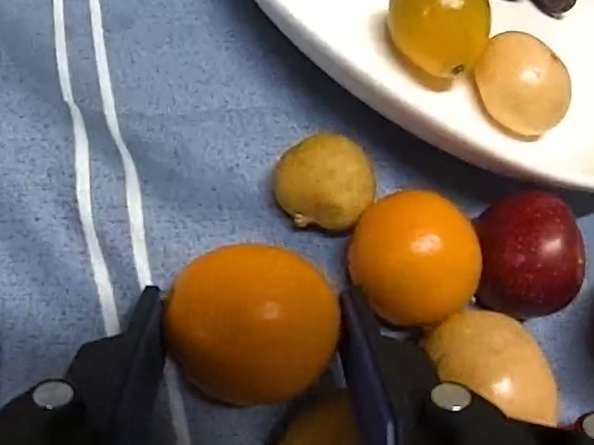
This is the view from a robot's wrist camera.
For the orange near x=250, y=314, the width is 1.5 inches.
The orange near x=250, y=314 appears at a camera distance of 3.9 inches.
